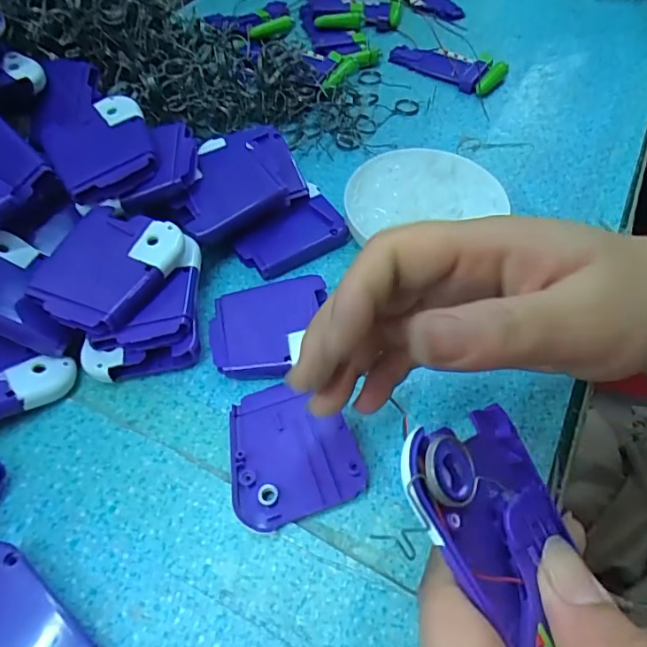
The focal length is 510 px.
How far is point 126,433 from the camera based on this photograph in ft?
0.749

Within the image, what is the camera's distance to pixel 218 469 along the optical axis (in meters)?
0.219

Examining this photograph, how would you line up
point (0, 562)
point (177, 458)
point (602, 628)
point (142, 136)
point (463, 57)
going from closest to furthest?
point (602, 628) < point (0, 562) < point (177, 458) < point (142, 136) < point (463, 57)

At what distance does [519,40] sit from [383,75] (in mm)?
133

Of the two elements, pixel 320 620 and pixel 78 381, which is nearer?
pixel 320 620

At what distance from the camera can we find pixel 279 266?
10.81 inches

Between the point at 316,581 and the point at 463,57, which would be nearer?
the point at 316,581

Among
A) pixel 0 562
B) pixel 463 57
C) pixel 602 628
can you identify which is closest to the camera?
pixel 602 628

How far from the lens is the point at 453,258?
160 mm

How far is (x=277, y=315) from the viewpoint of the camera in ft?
0.822

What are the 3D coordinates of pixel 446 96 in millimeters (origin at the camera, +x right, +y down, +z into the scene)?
(94, -173, 375)

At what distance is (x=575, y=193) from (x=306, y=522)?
25.6 centimetres

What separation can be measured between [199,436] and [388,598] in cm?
10.1

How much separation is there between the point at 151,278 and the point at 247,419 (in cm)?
7.7

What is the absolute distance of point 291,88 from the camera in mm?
340

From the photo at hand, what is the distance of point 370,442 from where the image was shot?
0.225 metres

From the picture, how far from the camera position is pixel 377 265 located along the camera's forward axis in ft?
0.515

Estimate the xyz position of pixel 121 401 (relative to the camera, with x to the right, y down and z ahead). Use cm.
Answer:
(-9.2, 3.5, 23.8)

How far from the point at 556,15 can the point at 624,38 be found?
6.3 centimetres

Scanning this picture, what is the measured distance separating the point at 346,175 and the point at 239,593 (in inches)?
9.57

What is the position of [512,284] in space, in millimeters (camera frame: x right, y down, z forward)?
(61, -13, 162)

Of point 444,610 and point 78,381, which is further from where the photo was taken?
point 78,381

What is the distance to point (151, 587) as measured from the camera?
0.644ft
